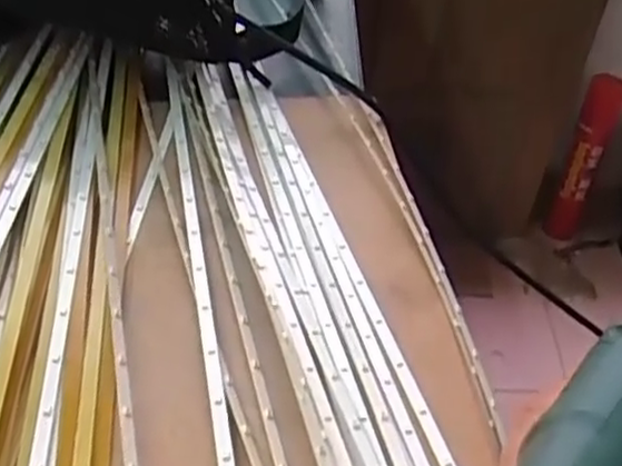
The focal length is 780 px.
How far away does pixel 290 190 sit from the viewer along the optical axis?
0.418 metres

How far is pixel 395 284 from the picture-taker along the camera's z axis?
0.386 meters

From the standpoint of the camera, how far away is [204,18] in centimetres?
44.8

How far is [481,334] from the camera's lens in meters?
1.252

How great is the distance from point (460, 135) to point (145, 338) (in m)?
0.884

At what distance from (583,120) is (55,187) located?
0.893 m

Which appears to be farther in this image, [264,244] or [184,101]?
[184,101]

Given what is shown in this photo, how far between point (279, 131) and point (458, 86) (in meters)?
0.659

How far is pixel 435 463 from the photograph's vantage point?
0.314 meters

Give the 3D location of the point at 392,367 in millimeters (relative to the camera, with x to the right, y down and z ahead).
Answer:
(36, 59, 346)

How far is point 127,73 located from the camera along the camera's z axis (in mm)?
471

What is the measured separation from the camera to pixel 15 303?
1.145 feet

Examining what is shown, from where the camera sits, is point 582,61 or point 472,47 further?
point 582,61

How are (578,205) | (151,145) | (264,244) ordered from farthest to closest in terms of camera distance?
1. (578,205)
2. (151,145)
3. (264,244)

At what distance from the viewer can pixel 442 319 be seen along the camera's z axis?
1.213ft

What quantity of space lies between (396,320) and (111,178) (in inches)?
6.50

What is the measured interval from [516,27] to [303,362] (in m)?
0.727

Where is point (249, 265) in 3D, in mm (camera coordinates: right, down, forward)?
(-29, 15, 374)

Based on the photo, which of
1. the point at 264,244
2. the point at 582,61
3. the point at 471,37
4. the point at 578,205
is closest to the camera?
the point at 264,244

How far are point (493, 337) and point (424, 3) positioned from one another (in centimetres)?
54.1

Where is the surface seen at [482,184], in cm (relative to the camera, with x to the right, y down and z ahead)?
(27.6, -7.9, 124.4)

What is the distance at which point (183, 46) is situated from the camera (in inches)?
18.12

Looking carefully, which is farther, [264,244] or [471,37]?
[471,37]
